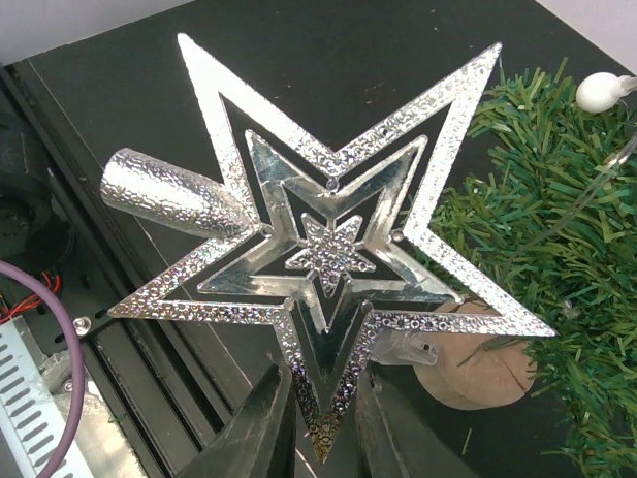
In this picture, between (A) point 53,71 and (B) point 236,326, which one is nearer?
(B) point 236,326

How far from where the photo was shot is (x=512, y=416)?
0.36 m

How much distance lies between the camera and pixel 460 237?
0.19 m

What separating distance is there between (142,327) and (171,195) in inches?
12.77

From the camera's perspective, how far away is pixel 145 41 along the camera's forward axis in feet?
1.68

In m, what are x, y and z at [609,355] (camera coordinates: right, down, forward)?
(0.143, 0.057, 0.197)

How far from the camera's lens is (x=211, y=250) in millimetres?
83

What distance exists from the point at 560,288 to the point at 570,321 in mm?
19

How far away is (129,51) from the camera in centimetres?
50.2

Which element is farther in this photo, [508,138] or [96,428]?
[96,428]

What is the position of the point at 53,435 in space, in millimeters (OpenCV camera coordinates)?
(-210, 155, 312)

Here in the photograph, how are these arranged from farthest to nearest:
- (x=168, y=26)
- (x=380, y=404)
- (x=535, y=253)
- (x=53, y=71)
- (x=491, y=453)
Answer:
(x=168, y=26) > (x=53, y=71) > (x=491, y=453) > (x=535, y=253) > (x=380, y=404)

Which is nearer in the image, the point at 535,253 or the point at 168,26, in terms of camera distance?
the point at 535,253

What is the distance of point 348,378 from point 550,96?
0.18 metres

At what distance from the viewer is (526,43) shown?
603mm

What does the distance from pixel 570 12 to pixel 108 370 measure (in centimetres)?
79.6

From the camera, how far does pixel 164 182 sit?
75mm

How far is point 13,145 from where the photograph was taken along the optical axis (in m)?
0.27

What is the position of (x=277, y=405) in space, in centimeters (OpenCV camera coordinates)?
(-0.7, 3.0, 7.1)

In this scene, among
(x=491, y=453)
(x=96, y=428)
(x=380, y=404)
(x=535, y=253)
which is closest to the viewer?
(x=380, y=404)

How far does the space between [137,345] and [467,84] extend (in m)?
0.36

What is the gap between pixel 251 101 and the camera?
0.07 metres

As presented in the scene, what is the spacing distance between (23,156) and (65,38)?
1.100 ft
